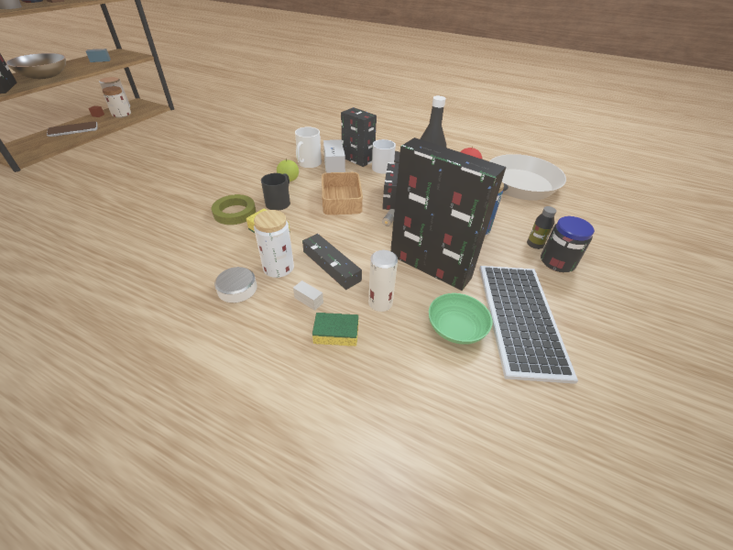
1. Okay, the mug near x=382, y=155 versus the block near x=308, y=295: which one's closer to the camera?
the block
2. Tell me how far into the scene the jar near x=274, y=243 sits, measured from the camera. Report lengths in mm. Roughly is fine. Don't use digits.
seven hundred ninety-four millimetres
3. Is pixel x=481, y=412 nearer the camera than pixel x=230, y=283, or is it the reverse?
pixel x=481, y=412
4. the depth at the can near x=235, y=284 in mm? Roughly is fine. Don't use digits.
eight hundred millimetres
